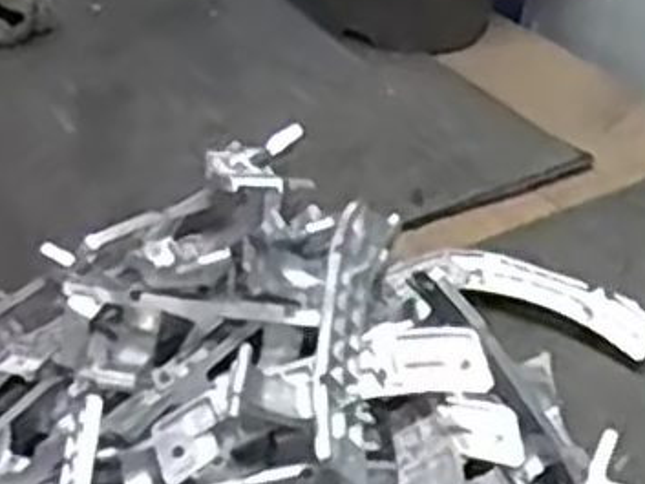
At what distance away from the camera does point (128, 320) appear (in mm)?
604

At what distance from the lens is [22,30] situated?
1165 millimetres

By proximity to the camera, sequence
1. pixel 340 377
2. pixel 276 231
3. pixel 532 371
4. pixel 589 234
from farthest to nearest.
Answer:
pixel 589 234, pixel 532 371, pixel 276 231, pixel 340 377

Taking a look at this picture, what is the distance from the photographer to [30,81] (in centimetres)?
110.2

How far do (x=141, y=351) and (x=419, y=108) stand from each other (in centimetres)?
56.6

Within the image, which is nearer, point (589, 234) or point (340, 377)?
point (340, 377)

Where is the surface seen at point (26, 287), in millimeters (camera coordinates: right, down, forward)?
(-184, 28, 759)

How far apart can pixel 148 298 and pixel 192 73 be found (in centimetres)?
59.3

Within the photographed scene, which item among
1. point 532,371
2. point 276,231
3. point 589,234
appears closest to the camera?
point 276,231

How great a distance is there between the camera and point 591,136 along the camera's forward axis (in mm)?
1064

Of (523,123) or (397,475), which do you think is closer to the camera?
(397,475)

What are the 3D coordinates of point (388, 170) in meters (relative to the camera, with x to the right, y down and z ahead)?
(0.054, -0.059, 0.995)

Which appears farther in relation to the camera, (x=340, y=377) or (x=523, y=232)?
(x=523, y=232)

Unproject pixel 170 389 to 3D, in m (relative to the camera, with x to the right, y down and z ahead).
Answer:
(-0.071, 0.069, 0.576)

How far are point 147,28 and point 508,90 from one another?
37.2 cm

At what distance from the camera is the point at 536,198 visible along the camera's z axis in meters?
0.979

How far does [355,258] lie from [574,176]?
47.1 centimetres

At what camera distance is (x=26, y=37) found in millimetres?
1168

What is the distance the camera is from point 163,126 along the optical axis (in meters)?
1.087

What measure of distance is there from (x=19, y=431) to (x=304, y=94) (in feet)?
1.848

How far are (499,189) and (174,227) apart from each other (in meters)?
0.446

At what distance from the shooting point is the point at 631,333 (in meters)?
0.808

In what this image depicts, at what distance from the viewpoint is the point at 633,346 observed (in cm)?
80.6
